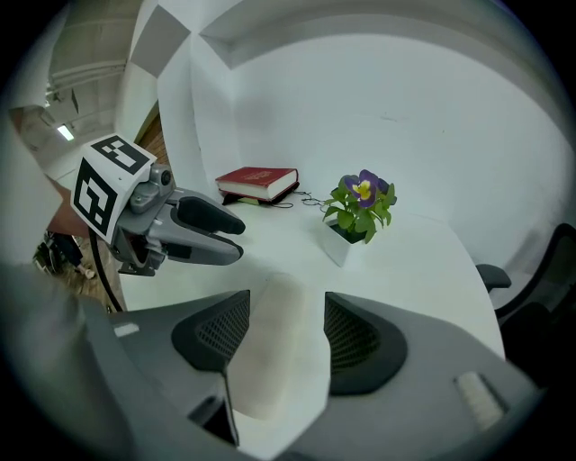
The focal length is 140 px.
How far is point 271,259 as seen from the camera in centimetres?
25.3

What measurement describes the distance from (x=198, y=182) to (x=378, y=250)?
0.655 m

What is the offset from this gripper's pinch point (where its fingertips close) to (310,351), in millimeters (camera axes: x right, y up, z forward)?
(33, -90, 16)

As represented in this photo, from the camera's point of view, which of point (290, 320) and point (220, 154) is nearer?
point (290, 320)

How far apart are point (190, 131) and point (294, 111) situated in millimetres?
383

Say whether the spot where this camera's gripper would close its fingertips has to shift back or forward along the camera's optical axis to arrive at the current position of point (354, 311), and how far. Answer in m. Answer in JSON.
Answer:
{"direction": "back", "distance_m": 0.048}

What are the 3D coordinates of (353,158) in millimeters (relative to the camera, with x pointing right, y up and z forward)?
(204, 215, 372)

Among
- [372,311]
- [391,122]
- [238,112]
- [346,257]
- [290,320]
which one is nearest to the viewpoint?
[372,311]

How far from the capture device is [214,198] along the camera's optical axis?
50.8cm

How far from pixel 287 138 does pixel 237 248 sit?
445 millimetres

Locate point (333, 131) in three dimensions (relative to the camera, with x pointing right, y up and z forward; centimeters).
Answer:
(14.1, 29.5, 35.4)

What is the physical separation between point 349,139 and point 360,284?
39.5 cm

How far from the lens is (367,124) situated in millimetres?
301

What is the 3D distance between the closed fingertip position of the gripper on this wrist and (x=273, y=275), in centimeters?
12.1

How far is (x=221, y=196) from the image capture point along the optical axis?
0.526m

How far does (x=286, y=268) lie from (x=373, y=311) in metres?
0.186

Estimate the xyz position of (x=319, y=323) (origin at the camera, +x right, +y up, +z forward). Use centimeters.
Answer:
(4.2, -12.4, 15.1)

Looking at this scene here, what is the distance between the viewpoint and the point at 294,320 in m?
0.155

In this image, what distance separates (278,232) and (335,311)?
25.8cm

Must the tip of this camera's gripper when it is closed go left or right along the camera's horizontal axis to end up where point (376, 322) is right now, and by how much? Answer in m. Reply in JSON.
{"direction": "right", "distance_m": 0.045}

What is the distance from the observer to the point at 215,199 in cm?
51.2

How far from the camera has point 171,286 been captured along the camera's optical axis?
195mm

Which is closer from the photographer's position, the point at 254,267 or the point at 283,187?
the point at 254,267

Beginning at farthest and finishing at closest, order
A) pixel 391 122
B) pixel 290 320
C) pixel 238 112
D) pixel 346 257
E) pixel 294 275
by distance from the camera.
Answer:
1. pixel 238 112
2. pixel 391 122
3. pixel 294 275
4. pixel 346 257
5. pixel 290 320

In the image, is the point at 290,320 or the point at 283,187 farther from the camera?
the point at 283,187

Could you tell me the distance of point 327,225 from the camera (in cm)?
21.7

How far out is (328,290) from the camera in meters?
0.191
